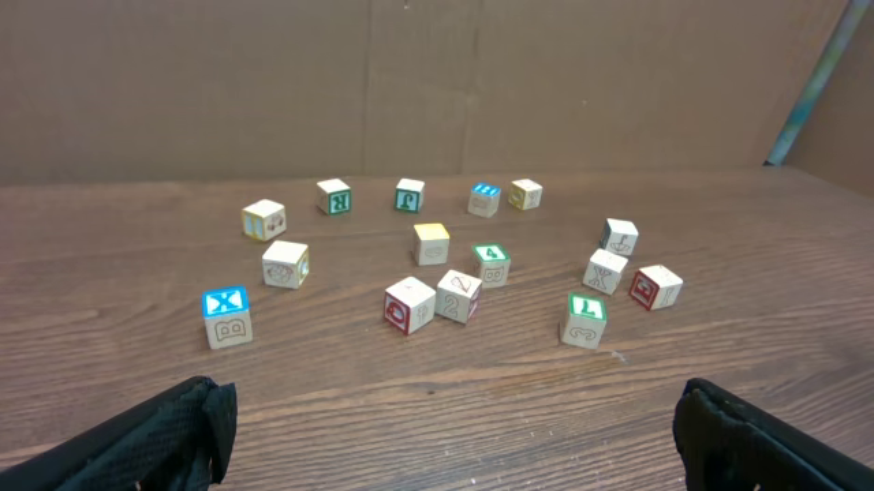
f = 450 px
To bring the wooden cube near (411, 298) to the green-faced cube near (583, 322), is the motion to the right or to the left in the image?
right
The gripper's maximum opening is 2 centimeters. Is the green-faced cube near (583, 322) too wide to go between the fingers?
Yes
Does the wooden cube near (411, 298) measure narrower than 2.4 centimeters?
No
